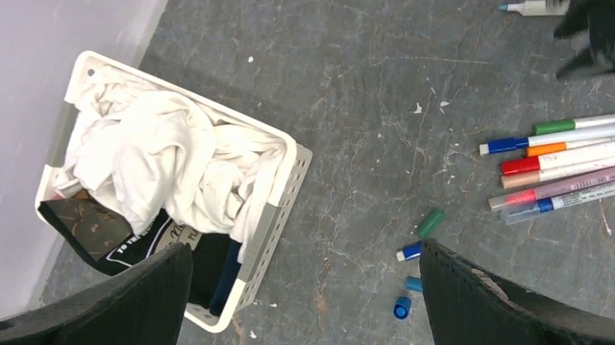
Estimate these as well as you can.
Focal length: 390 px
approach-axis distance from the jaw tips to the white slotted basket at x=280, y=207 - 145 mm
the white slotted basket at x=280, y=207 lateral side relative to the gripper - left
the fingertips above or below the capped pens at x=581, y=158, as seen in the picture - below
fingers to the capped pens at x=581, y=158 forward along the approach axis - 156 mm
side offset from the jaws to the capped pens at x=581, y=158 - right: 236 mm
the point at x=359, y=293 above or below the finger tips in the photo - below
